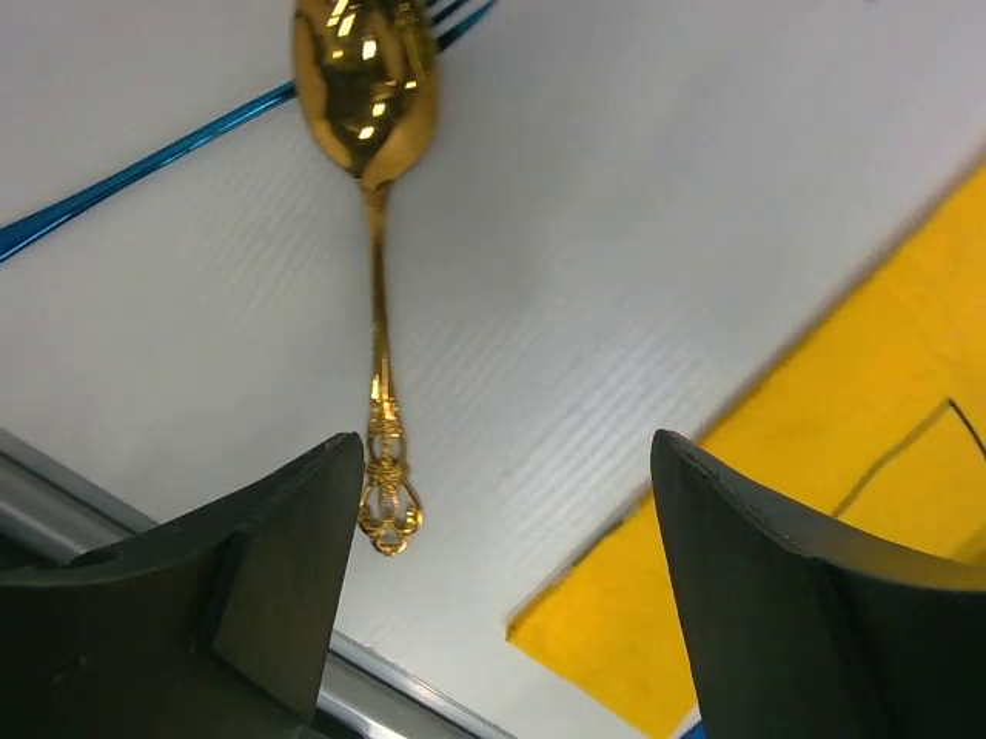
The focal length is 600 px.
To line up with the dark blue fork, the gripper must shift left.
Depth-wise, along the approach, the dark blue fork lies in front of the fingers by 8 cm.
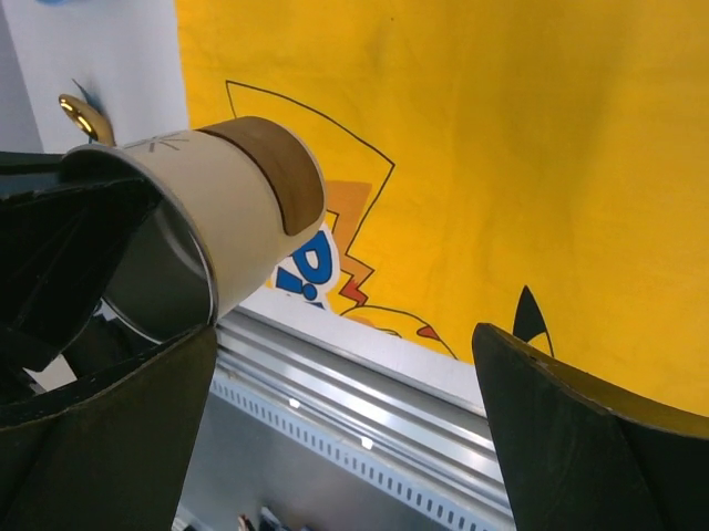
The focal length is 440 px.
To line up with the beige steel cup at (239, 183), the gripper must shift left.
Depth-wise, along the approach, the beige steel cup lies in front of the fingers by 4 cm.
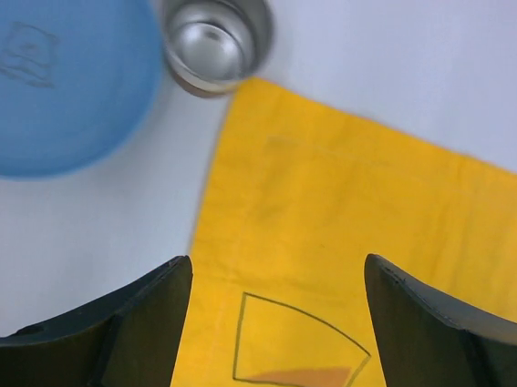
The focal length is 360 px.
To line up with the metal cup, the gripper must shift left.
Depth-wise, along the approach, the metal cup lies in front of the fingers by 24 cm.
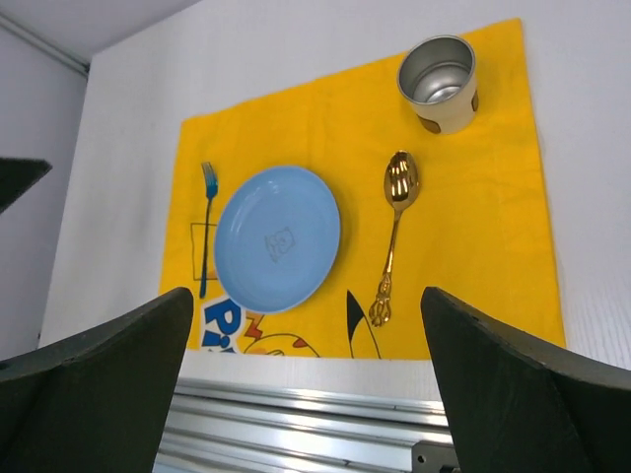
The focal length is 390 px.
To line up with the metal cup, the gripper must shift right.
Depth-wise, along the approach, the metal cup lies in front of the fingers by 34 cm.
